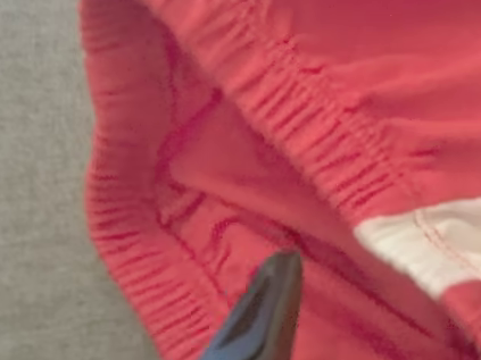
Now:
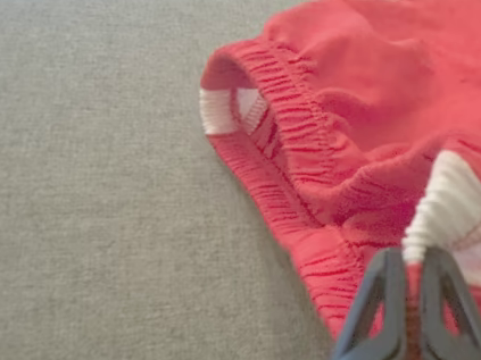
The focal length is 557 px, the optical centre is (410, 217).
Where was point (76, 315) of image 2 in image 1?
out of view
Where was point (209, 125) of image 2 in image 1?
moved
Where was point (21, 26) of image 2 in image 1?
out of view
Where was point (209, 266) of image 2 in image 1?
out of view
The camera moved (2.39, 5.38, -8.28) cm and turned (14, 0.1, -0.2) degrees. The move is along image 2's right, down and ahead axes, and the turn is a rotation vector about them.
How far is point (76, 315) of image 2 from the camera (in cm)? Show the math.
Same point in image 1: out of view, so can't triangulate
Estimated depth ~ 17.3 cm
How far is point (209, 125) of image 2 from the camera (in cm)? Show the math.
Same point in image 1: it moved, so can't triangulate
Estimated depth ~ 22.3 cm
